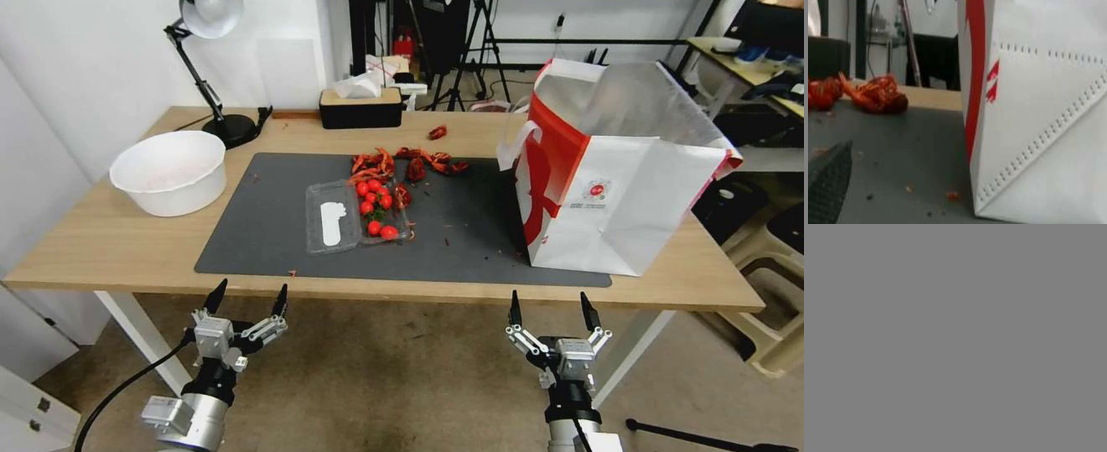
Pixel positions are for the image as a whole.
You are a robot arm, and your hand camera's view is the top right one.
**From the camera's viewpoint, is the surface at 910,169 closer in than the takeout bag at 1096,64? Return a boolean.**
false

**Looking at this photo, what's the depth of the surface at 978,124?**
24.4 centimetres

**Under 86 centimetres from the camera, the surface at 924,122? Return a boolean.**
true

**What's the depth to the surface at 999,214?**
23.6 centimetres

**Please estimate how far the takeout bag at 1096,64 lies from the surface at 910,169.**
18.4 centimetres

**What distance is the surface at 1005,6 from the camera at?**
21.8 centimetres

